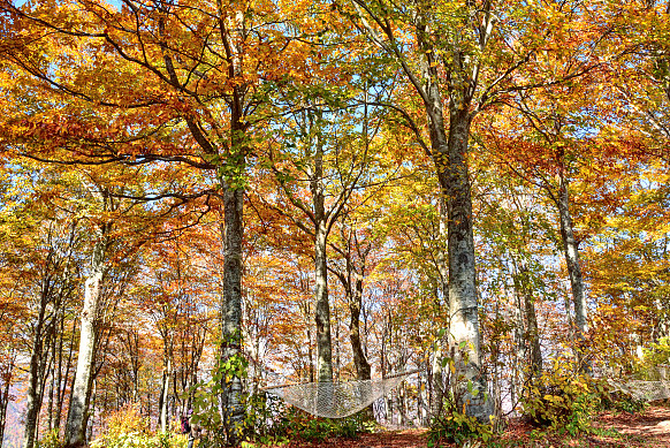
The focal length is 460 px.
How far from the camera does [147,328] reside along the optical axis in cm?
1750

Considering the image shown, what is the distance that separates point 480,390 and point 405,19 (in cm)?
448

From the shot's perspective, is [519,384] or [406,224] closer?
[519,384]

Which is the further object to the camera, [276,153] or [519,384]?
[276,153]

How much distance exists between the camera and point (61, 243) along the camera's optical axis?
11.3 meters

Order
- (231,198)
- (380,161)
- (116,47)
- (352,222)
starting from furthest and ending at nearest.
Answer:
(352,222), (380,161), (231,198), (116,47)

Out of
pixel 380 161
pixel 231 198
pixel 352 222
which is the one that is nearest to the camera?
pixel 231 198

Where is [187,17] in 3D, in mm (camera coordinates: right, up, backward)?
(-2232, 3109, -6739)

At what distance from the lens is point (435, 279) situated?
38.3 feet

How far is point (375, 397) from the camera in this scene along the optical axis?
24.4 feet

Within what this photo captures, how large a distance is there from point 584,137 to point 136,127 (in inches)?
333

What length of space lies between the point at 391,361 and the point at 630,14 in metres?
18.3

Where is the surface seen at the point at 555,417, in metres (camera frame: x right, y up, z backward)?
(2.59, -2.26, -5.65)

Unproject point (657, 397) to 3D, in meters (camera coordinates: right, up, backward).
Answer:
(6.05, -3.24, -9.04)

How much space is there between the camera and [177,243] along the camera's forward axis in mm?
10265

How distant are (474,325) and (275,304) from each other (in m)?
13.7

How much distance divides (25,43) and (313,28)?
446 centimetres

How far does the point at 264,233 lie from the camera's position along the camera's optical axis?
9959 millimetres

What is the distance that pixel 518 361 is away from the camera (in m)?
6.71

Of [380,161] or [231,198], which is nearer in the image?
[231,198]

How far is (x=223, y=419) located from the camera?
681 cm

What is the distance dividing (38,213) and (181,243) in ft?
10.9

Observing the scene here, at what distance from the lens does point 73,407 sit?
30.8 feet
